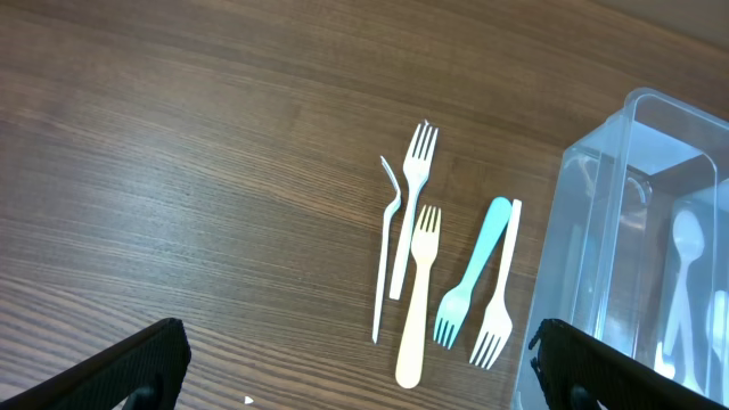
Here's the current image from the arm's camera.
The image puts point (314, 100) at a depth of 372 millimeters.
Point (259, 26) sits 386 millimeters from the camera.
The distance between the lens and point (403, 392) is 309 millimeters.
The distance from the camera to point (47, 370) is 272 millimeters.
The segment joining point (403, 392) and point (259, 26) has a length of 381 millimeters.
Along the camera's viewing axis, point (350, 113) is 375 millimeters out.
